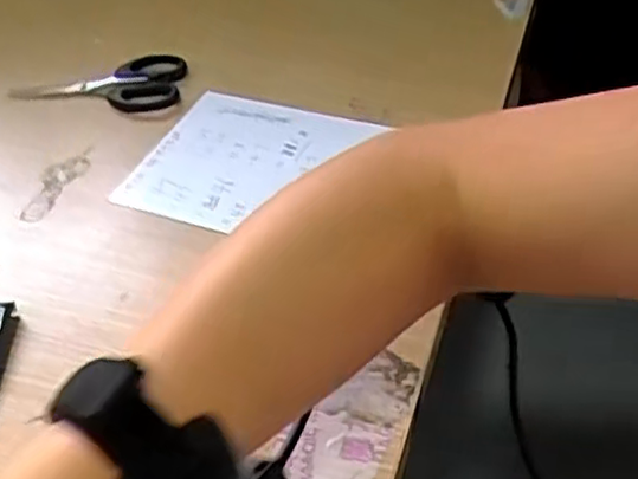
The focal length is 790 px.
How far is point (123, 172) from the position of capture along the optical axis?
20.31 inches

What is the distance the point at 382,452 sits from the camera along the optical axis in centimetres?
35.7

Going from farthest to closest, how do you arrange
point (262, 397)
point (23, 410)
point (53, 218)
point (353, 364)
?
1. point (53, 218)
2. point (23, 410)
3. point (353, 364)
4. point (262, 397)

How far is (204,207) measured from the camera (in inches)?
19.15

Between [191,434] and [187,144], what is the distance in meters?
0.33

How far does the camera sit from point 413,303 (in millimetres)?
272

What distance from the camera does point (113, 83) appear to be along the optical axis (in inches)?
23.05

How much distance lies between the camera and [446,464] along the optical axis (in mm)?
1137

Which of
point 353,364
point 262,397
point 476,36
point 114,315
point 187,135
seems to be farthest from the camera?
point 476,36

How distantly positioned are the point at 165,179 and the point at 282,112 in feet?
0.33

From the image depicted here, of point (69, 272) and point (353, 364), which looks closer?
point (353, 364)

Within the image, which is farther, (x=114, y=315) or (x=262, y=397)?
(x=114, y=315)

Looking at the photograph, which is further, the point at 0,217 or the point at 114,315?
the point at 0,217

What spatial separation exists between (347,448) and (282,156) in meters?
0.22

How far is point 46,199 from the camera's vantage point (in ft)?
1.64

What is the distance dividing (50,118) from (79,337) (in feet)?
0.69

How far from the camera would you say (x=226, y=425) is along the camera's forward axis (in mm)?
235

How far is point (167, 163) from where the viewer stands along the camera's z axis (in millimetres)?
512

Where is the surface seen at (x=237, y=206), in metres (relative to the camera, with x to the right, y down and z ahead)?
(-0.050, -0.020, 0.481)

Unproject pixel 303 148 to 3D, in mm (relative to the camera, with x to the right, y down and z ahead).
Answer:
(-10, -61, 524)

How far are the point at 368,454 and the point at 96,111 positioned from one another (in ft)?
1.10

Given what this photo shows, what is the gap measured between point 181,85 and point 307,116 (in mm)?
107

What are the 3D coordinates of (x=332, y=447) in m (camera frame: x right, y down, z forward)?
(0.006, 0.095, 0.362)
